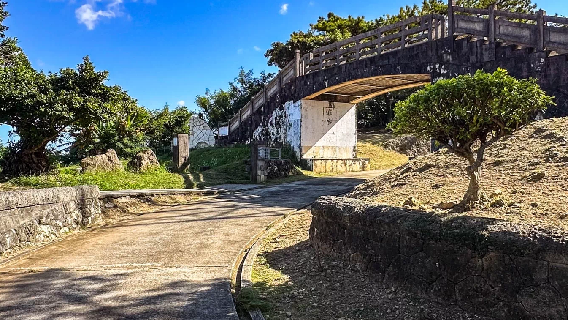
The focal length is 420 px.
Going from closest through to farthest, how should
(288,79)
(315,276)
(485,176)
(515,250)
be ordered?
1. (515,250)
2. (315,276)
3. (485,176)
4. (288,79)

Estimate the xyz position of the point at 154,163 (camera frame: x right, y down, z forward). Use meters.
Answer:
(-5.08, 0.15, 17.22)

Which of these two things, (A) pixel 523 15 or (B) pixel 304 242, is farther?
(A) pixel 523 15

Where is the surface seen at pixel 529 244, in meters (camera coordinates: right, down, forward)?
(2.02, 0.70, 3.32)

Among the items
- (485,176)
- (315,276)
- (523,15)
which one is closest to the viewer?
(315,276)

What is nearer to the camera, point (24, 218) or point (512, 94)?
point (512, 94)

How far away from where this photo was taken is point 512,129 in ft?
16.6

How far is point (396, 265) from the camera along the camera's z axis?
467cm

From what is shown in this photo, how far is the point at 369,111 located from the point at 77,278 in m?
28.8

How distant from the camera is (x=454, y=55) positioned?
507 inches

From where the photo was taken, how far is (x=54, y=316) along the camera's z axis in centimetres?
466

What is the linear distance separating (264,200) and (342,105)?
36.9 feet

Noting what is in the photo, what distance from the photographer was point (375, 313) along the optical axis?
4281 mm

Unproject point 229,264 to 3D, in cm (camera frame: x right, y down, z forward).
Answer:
(-80, 156, 641)

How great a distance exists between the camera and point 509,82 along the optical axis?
4840 mm

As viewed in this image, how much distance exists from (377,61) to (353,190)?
310 inches

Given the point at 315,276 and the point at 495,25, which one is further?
the point at 495,25

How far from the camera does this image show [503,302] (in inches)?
138

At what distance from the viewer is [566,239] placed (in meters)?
3.13

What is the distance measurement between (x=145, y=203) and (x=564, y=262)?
1015cm

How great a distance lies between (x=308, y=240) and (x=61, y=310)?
3672 mm

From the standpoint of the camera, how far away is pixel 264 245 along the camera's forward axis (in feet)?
24.1

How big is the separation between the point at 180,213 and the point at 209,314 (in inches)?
244
